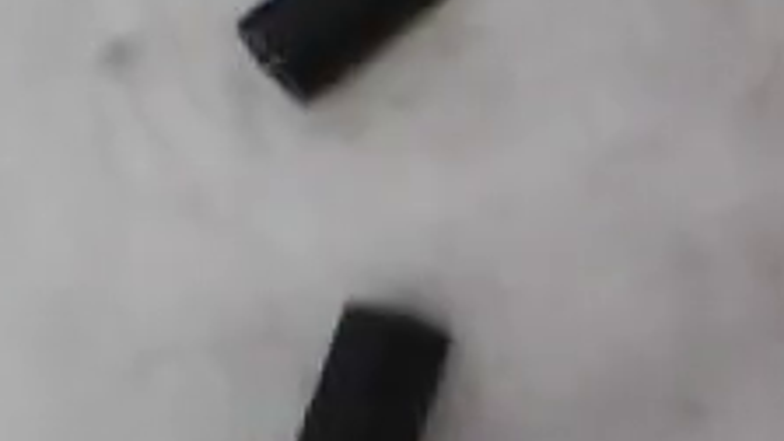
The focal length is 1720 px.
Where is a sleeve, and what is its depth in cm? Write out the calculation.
Location: (365, 414)
Edge pixels: (313, 400), (422, 438)
Size in pixels = √((422 - 313)² + (438 - 400)²) = 115 px
Actual size ≈ 1.8 cm
Depth = focal length · actual size / size in pixels = 1720 · 1.8 / 115 = 26.9 cm
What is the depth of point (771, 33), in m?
0.308
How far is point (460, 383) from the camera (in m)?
0.286
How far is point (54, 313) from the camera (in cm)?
28.8
